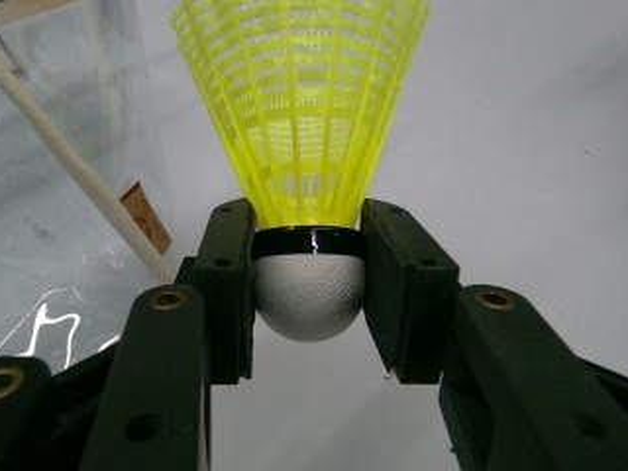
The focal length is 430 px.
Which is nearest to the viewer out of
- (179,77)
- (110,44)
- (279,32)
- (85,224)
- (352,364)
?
(279,32)

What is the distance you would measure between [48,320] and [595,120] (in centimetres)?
32.1

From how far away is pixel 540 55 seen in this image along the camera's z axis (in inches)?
12.46

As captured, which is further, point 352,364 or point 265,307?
point 352,364

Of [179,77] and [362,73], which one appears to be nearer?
[362,73]

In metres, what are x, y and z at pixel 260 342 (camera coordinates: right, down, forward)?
(-0.022, 0.044, 0.174)

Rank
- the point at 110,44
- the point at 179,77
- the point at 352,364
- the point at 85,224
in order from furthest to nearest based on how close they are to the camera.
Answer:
the point at 110,44 > the point at 179,77 > the point at 85,224 > the point at 352,364

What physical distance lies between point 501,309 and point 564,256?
0.539 feet

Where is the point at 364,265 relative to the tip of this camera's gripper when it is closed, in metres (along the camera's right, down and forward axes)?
(0.010, 0.004, -0.021)

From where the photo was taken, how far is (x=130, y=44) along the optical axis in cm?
30.4

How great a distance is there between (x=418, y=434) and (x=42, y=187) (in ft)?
0.711

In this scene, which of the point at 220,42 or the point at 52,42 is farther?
the point at 52,42

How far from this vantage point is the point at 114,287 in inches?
7.29

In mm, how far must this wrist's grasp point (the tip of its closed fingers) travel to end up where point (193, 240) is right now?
107

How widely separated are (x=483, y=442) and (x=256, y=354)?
11.6 centimetres

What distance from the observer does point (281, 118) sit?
0.264 ft

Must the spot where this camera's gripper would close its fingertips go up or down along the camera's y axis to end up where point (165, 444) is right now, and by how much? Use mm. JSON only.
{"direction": "down", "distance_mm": 22}

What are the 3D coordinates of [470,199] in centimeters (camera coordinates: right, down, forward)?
(8.0, -1.9, 22.9)

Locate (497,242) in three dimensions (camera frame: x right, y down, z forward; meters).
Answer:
(0.088, 0.003, 0.213)

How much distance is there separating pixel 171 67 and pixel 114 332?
0.643 feet

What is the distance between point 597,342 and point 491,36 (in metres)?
0.243

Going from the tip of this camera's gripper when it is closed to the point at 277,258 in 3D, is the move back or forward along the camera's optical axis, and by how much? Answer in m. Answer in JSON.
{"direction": "back", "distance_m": 0.028}

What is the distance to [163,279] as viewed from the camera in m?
0.162

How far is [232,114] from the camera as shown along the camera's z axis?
0.083 m

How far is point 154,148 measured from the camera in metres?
0.238

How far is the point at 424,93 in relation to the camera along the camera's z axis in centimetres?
28.3

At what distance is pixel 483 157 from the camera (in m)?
0.249
